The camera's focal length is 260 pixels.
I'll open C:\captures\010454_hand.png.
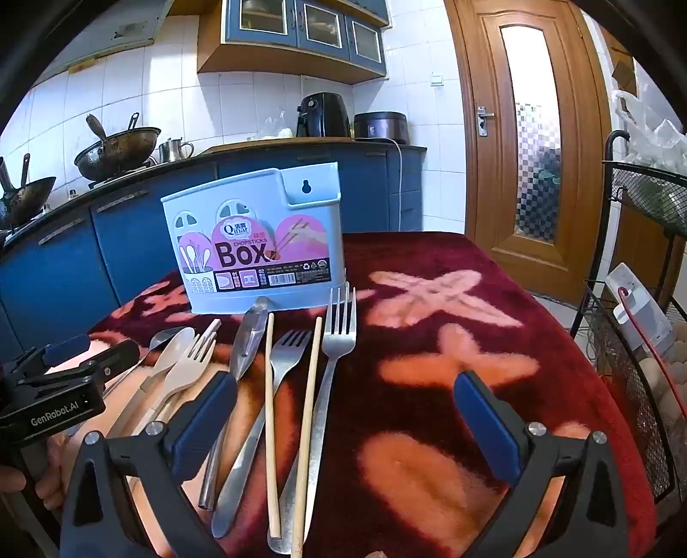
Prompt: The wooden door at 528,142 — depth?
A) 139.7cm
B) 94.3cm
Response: B) 94.3cm

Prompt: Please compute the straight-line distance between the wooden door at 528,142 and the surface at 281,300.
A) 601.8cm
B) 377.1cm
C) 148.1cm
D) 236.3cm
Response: C) 148.1cm

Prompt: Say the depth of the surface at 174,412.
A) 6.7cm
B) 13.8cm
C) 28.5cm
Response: B) 13.8cm

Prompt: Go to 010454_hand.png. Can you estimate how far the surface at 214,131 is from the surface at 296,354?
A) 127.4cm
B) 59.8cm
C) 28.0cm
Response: A) 127.4cm

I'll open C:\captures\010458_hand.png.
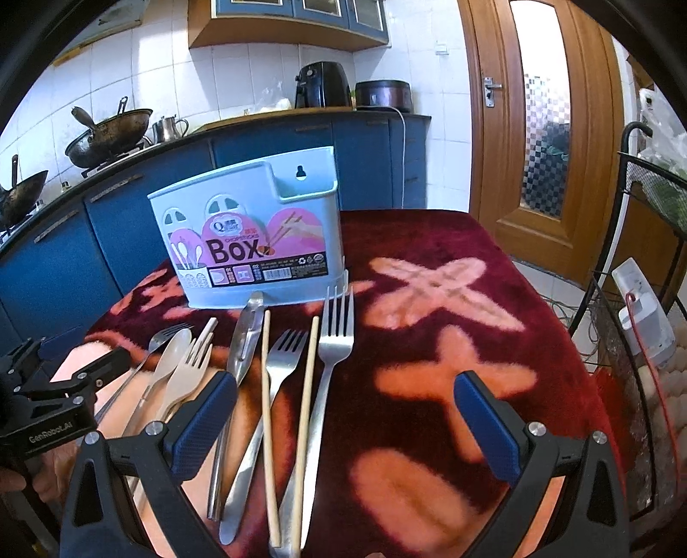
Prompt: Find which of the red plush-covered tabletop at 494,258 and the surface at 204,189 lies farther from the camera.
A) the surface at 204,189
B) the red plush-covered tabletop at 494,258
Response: B) the red plush-covered tabletop at 494,258

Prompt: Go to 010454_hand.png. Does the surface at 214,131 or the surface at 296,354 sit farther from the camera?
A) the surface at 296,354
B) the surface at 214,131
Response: B) the surface at 214,131

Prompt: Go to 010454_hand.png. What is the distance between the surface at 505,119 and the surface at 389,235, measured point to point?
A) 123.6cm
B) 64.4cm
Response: A) 123.6cm

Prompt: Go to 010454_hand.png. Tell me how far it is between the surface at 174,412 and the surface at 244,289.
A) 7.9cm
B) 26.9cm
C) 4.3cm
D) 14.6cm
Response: D) 14.6cm

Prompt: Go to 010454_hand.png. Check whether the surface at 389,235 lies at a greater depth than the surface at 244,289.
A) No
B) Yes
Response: B) Yes

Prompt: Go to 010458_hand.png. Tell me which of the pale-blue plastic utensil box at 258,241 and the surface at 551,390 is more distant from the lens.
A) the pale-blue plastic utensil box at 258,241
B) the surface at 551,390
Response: A) the pale-blue plastic utensil box at 258,241

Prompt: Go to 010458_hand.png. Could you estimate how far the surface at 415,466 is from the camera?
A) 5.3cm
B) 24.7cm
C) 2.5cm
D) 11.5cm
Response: D) 11.5cm

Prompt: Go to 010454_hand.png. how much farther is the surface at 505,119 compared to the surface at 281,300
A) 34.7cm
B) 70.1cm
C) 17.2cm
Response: B) 70.1cm

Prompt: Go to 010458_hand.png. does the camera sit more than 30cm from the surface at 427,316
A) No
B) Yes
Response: A) No

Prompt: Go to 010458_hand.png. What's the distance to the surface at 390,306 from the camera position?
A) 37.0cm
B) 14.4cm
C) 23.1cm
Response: C) 23.1cm

